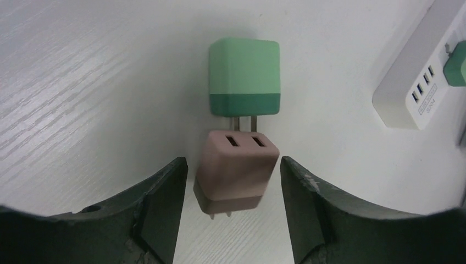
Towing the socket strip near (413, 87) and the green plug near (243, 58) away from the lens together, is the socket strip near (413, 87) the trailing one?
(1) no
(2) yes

1

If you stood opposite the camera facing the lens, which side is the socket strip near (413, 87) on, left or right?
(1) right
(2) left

2

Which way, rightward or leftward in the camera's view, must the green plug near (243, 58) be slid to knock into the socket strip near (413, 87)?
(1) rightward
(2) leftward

1

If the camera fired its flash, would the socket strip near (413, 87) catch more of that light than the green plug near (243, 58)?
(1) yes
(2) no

2

